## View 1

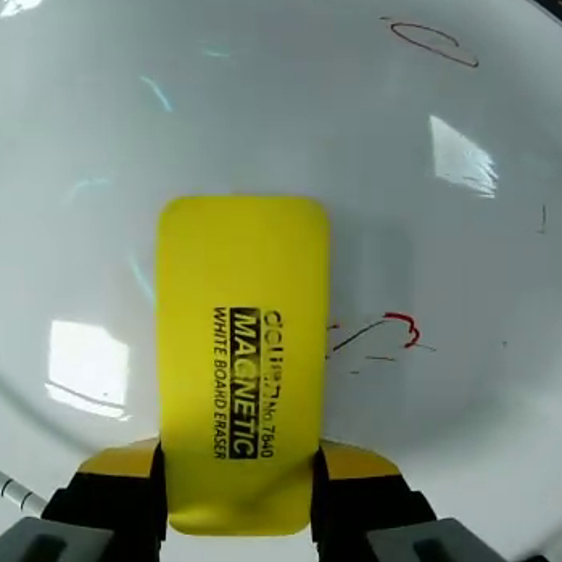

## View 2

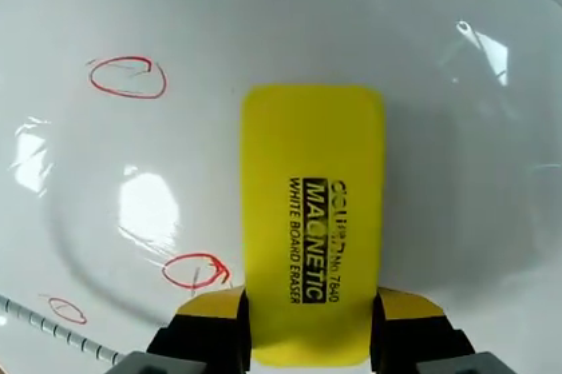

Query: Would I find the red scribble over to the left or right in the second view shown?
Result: Left
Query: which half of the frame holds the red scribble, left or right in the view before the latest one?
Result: Right
